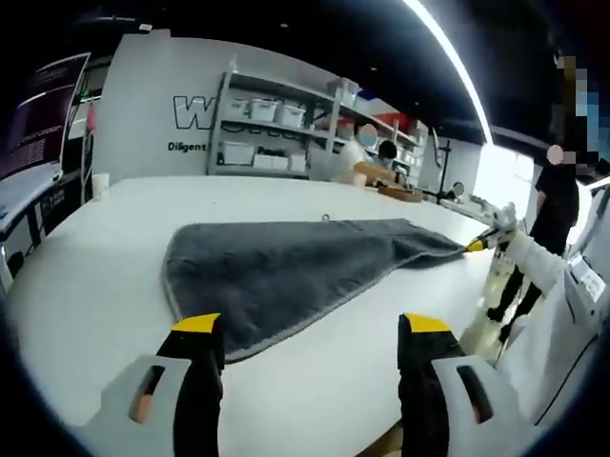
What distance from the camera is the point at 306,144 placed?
10.267 feet

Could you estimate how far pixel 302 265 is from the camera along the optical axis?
280 millimetres

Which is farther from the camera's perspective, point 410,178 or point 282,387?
point 410,178

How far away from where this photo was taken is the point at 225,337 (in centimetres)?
14.8

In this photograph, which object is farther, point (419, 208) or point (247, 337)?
point (419, 208)

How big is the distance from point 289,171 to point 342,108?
4.303 ft

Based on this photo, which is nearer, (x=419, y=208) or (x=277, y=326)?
(x=277, y=326)

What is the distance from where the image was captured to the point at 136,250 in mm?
233

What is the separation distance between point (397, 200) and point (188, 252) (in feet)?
4.278

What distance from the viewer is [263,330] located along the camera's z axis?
16.9 centimetres

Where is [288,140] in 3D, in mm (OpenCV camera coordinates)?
(-322, -1370, 2939)

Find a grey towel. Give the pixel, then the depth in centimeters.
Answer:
(286,262), 27.7 centimeters

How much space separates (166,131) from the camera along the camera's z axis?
6.141ft

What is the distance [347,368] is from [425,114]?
221.47 inches

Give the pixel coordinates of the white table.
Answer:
[95, 276]

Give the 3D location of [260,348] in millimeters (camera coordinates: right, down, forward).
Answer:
(-42, 105, 150)

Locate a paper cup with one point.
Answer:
(100, 187)

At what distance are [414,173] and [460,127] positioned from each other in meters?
2.150

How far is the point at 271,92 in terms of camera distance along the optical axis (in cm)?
240.8

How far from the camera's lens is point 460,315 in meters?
0.213
